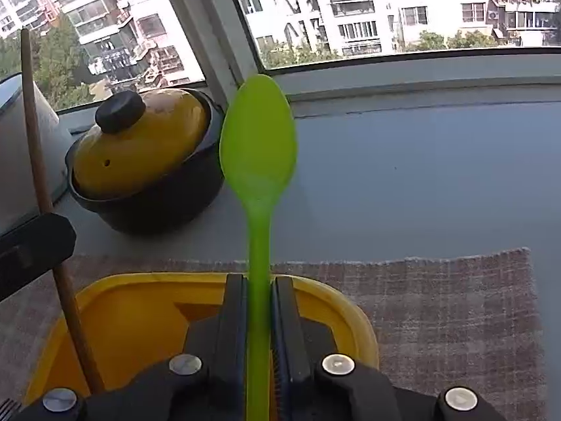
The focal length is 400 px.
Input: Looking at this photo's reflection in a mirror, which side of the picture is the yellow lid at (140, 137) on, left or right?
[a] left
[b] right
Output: [b] right
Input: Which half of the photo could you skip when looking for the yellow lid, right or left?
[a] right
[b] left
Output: [a] right
